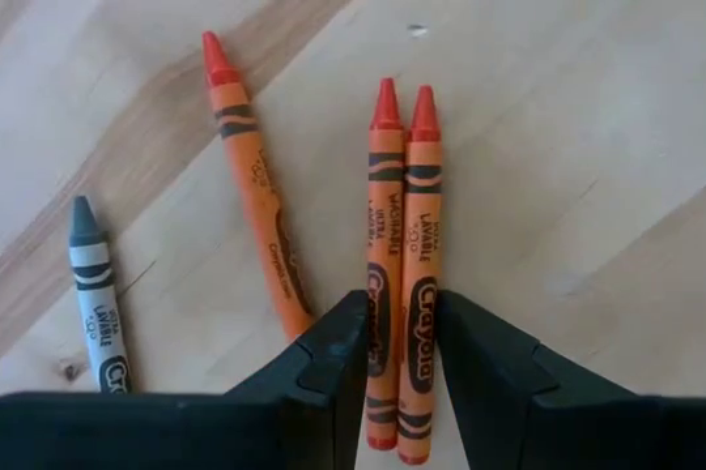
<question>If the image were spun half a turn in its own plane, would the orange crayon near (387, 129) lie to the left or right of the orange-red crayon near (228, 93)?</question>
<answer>left</answer>
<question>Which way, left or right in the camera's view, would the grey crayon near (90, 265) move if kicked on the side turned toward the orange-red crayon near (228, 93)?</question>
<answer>left</answer>
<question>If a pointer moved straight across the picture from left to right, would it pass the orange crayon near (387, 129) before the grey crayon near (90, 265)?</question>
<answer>no</answer>
